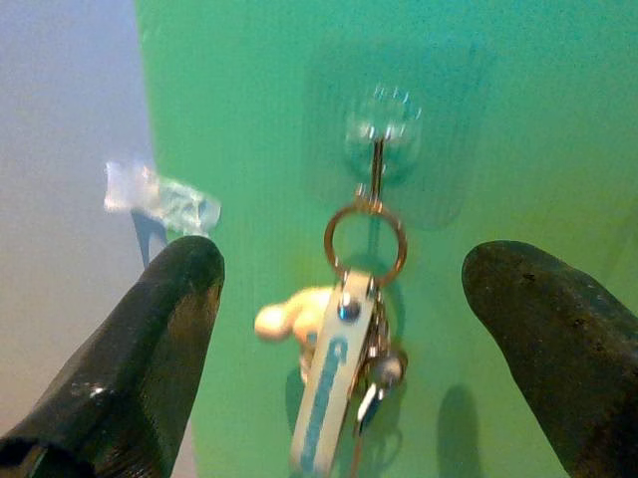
Depth-wise, point 146,177 or point 378,218: which comes first?
point 378,218
how far away is point 146,177 from the keys near 345,379
Give it in centimeters.
13.6
Estimate how far from the lens the hook near 379,134 is. Give it in centimeters.
13.6
In this image, is the keys near 345,379 over 5.7 cm away from the camera? (yes/no)
Yes.
Camera-to-point 111,322 range, in centimeters?
6.5
What's the straight distance from the hook near 379,134 over to point 111,322, in centimeters?
10.1
Distance, point 465,131 to point 219,219, in centimeters?
10.7
Tell me which of point 532,162 and point 219,219 sits nearer to the lens.
point 532,162
